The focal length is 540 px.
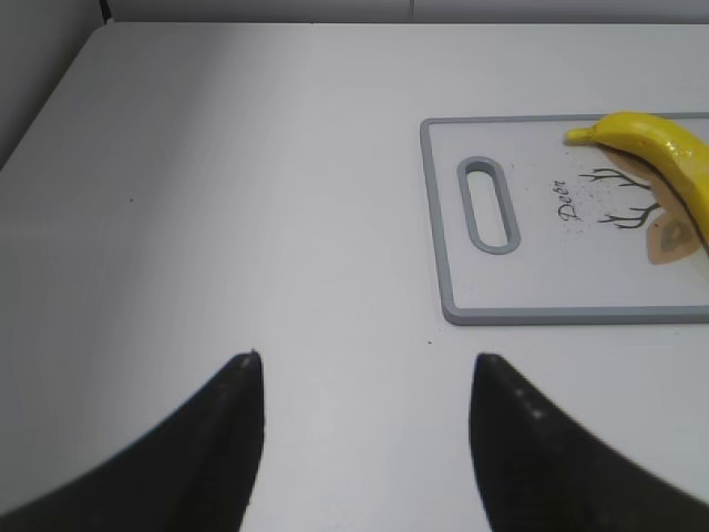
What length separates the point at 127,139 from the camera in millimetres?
523

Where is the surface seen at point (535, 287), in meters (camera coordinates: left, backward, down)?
(-0.130, -0.399, 0.027)

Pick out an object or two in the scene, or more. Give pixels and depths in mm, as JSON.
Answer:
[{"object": "board", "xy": [532, 306], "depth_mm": 389}]

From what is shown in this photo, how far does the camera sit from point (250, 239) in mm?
440

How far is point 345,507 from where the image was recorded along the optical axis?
0.313m

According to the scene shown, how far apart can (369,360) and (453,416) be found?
0.215ft

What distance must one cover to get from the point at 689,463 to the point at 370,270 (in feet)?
0.774

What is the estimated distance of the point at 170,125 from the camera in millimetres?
535

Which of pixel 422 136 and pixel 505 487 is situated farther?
pixel 422 136

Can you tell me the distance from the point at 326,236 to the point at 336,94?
192 millimetres

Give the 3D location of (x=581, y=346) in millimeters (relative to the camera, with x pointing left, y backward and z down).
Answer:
(-153, -374, 65)

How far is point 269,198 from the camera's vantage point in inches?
18.44

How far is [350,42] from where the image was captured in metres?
0.623

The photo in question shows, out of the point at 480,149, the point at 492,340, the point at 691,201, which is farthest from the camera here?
the point at 480,149

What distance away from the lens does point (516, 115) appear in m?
0.533

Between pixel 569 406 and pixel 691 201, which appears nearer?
pixel 569 406

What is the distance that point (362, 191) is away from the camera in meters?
0.473

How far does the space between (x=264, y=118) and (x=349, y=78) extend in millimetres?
107
